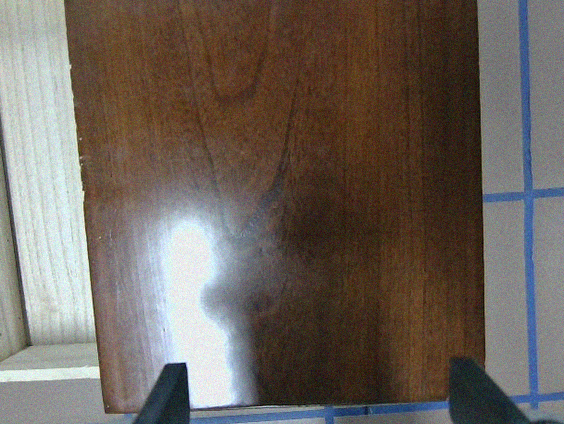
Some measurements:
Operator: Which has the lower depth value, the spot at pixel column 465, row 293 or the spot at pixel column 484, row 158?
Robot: Going with the spot at pixel column 465, row 293.
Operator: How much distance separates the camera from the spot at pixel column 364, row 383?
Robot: 23.2 cm or so.
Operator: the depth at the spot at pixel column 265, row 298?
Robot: Roughly 22.7 cm.
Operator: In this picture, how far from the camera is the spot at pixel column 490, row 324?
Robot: Depth: 50.6 cm.
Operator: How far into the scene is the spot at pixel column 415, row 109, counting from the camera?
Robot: I'd say 21.5 cm.
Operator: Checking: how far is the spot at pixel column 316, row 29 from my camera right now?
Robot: 21.1 cm, roughly.
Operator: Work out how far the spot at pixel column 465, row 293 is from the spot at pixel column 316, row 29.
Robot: Best guess: 15.6 cm.
